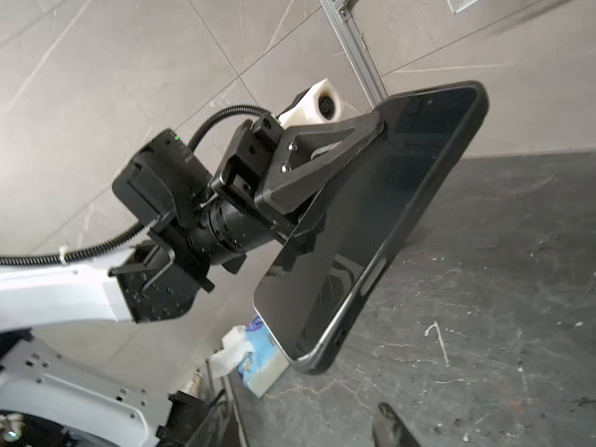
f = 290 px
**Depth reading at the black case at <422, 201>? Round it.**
Around 13 cm

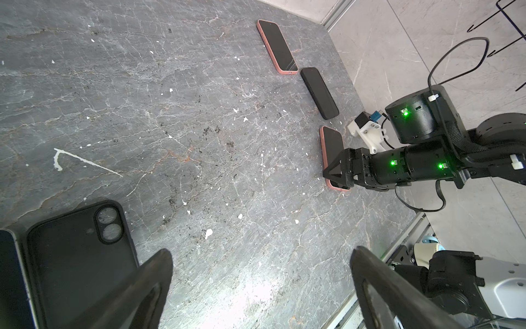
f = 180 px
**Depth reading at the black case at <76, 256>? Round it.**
Around 18 cm

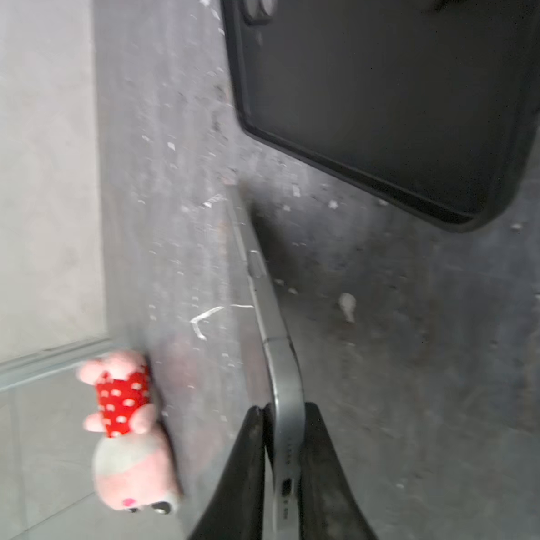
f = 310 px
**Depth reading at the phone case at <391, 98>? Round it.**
Around 12 cm

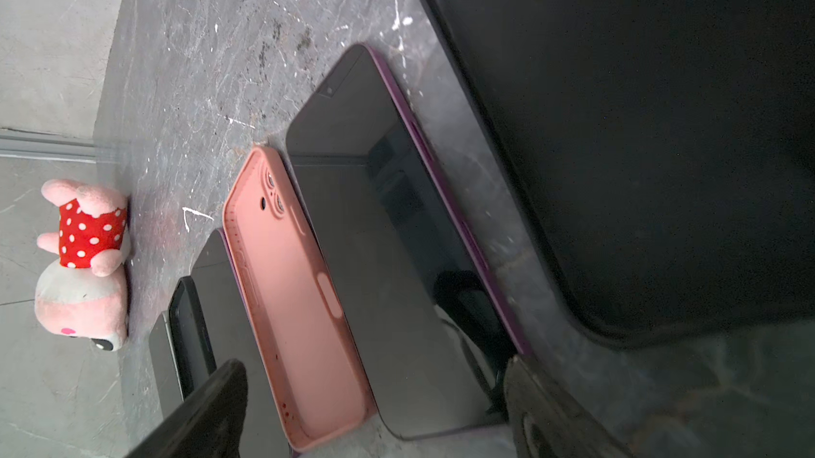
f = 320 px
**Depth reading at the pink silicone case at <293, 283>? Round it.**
Around 19 cm

